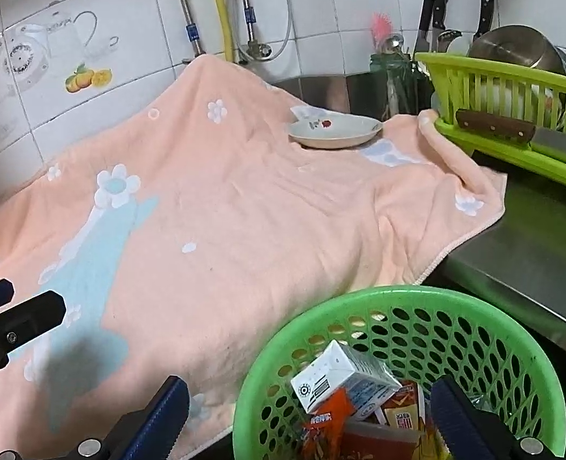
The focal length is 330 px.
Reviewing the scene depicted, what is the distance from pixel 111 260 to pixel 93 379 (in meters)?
0.20

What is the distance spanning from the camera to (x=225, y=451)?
295 mm

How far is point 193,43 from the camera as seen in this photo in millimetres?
623

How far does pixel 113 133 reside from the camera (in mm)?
599

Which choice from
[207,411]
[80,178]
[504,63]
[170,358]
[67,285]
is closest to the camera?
[170,358]

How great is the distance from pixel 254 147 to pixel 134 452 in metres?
0.57

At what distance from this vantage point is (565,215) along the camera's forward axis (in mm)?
313

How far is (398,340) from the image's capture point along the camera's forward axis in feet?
1.08

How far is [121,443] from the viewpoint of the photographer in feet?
0.22

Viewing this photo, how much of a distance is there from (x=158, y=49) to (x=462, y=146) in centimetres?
61.4

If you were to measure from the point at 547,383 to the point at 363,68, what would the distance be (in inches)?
28.74

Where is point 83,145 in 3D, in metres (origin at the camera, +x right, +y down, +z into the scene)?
(-0.401, -0.188, 0.574)

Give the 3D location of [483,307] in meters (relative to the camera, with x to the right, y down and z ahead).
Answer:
(0.188, 0.066, 0.264)

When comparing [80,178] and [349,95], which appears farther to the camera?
[349,95]

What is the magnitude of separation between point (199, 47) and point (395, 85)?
426mm

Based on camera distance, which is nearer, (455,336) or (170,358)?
(170,358)

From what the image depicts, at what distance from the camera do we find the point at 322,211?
38.1cm

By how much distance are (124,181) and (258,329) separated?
1.589 ft

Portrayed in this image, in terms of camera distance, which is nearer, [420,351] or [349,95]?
[420,351]

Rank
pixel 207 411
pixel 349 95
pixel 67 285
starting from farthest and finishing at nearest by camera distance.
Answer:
pixel 349 95 → pixel 67 285 → pixel 207 411

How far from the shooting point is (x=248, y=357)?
10.95 inches

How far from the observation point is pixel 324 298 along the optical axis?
312 mm

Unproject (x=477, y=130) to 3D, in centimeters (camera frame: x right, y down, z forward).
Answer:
(26.5, -15.2, 39.6)
